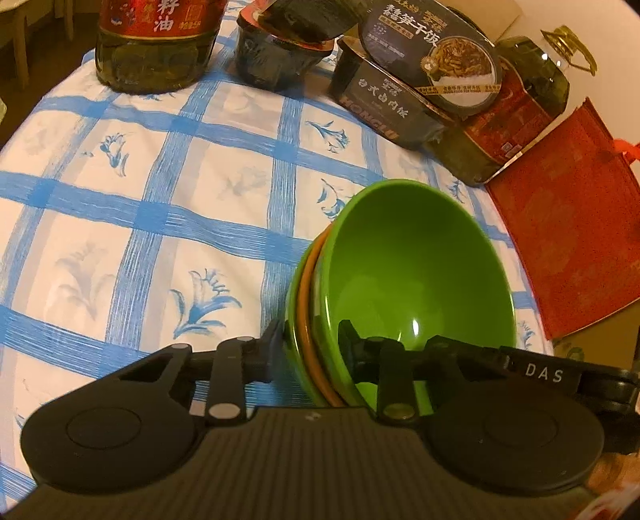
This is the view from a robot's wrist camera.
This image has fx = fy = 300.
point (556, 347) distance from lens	40 cm
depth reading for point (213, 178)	25 cm
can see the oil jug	1
